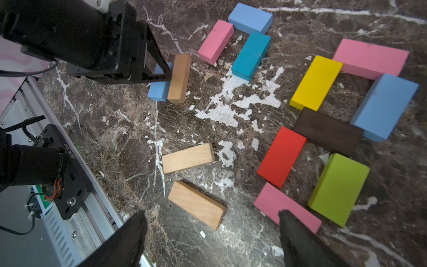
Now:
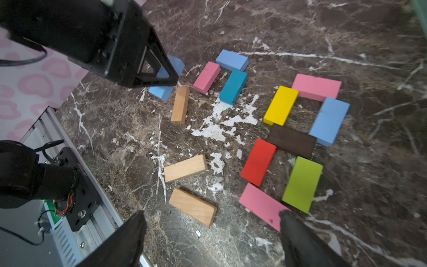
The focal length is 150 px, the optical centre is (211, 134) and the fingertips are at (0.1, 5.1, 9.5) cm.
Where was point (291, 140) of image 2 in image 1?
[327, 131]
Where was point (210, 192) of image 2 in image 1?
[217, 188]
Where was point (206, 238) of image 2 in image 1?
[212, 241]
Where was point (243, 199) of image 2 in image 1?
[260, 203]
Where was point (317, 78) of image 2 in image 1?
[372, 45]
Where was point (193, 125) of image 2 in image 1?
[197, 105]
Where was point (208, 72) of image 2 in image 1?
[218, 35]
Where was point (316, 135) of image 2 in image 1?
[363, 126]
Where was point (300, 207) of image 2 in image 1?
[332, 217]
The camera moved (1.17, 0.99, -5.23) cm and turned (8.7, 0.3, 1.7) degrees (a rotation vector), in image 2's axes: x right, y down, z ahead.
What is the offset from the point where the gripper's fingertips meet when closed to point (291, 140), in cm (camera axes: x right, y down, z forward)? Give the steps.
Match in image 1: (327, 131)
Lens distortion: small
Without the rotation = (327, 131) rotated by (-8.7, -0.3, -1.7) degrees = (327, 150)
Disparity in x = 327 - 291 = 36 px
Pixels from centre = 327 - 211 = 116 px
Depth = (focal length * move right - pixels from centre * move ahead) / disparity = (150 * 1.17 - 116 * (-5.23)) / 36 = (175.5 - (-606.68)) / 36 = 782.18 / 36 = 21.7 cm
Right of the camera = (x - centre x) * depth / focal length = (291 - 211) * 21.7 / 150 = 11.6 cm
Down from the camera = (y - centre y) * depth / focal length = (140 - 134) * 21.7 / 150 = 0.9 cm
Offset = (right, down, depth) - fingertips = (11.6, 0.9, 21.7) - (0.1, 5.1, 9.5) = (11.5, -4.2, 12.2) cm
If I closed now, would that point be between the fingertips? no
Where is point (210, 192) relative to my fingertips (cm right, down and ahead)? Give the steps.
Match in image 1: (217, 188)
Lens distortion: small
Without the rotation = (217, 188) rotated by (-8.7, -0.3, -1.7) degrees = (219, 215)
Disparity in y = 215 - 192 = 23 px
Pixels from centre = 215 - 134 = 81 px
Depth = (focal length * move down - pixels from centre * move ahead) / disparity = (150 * 0.99 - 81 * (-5.23)) / 23 = (148.5 - (-423.63)) / 23 = 572.13 / 23 = 24.9 cm
Right of the camera: about -0.3 cm
Down from the camera: about 9.1 cm
Offset = (right, down, depth) - fingertips = (-0.3, 9.1, 24.9) - (0.1, 5.1, 9.5) = (-0.4, 4.0, 15.4) cm
If I closed now, would that point be between the fingertips? no
